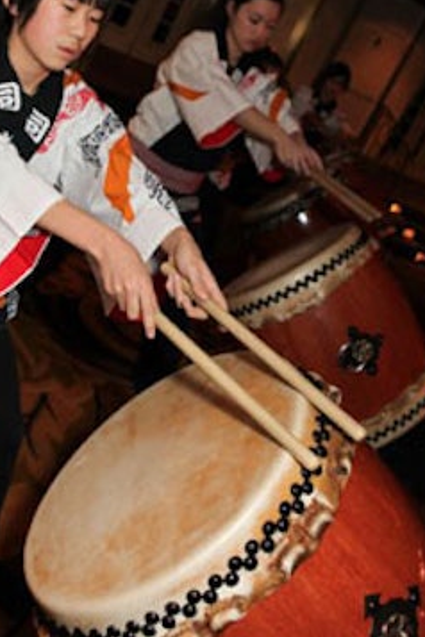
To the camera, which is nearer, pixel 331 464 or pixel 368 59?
pixel 331 464

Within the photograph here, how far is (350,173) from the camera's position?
5.26 m

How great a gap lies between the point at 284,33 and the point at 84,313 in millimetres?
8120

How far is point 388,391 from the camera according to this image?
218 cm

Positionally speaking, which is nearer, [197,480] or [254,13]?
[197,480]

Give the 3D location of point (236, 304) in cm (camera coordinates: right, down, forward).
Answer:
(6, -4, 201)

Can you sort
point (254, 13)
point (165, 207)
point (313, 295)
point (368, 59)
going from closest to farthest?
1. point (165, 207)
2. point (313, 295)
3. point (254, 13)
4. point (368, 59)

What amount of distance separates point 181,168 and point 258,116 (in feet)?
1.12

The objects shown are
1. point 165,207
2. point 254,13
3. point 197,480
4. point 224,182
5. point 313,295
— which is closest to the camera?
point 197,480

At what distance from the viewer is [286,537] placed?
43.4 inches

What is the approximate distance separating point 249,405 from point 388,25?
37.5 ft

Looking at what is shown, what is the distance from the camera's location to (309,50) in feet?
34.3

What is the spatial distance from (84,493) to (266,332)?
0.86 meters

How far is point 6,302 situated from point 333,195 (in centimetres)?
141

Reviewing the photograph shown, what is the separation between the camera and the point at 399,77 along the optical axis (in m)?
12.0

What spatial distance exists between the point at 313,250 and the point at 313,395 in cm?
93

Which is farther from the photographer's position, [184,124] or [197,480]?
[184,124]

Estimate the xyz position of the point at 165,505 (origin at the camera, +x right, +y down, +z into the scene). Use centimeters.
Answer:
(-7, 27, 116)

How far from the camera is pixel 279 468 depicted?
3.72 ft

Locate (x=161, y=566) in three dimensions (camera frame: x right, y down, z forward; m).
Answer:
(-0.07, 0.34, 1.08)

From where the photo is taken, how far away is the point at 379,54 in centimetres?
1141

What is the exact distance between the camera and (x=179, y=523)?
113 cm

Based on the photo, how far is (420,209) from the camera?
11.7 m
